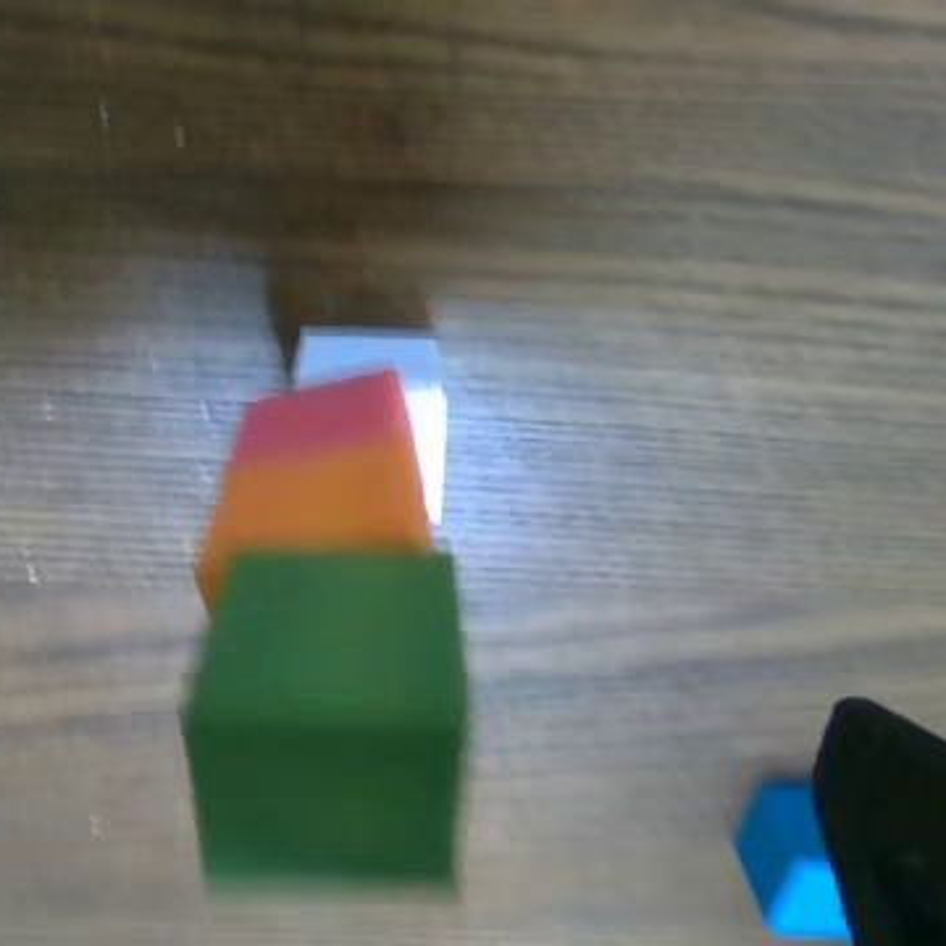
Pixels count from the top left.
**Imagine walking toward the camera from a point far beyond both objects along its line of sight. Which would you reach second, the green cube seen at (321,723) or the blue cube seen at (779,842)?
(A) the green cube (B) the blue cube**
A

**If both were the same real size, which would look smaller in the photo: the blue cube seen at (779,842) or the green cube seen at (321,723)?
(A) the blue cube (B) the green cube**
A

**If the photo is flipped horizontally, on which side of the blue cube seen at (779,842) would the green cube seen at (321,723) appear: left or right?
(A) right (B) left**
A

